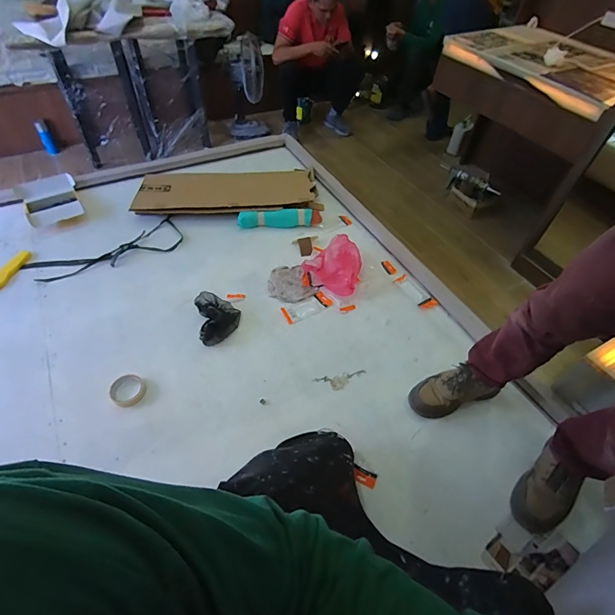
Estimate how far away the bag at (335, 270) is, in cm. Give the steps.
Endpoints: (312, 284), (357, 248)
Real span ~ 20.7 cm
Span in pixels = sqrt((357 - 312)**2 + (284 - 248)**2) = 58 px
Focal length ~ 370 px
Distance = focal length * real span / span in pixels = 370 * 20.7 / 58 = 132.1 cm
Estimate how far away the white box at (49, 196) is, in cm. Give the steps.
Endpoints: (24, 208), (76, 193)
Real span ~ 22.2 cm
Span in pixels = sqrt((76 - 24)**2 + (208 - 193)**2) = 54 px
Distance = focal length * real span / span in pixels = 370 * 22.2 / 54 = 152.1 cm
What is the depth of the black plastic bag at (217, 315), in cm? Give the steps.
Endpoints: (209, 291), (209, 346)
Real span ~ 17.7 cm
Span in pixels = 346 - 291 = 55 px
Distance = focal length * real span / span in pixels = 370 * 17.7 / 55 = 119.1 cm
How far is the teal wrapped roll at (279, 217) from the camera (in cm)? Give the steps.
Endpoints: (237, 218), (322, 218)
Real span ~ 34.5 cm
Span in pixels = 322 - 237 = 85 px
Distance = focal length * real span / span in pixels = 370 * 34.5 / 85 = 150.2 cm
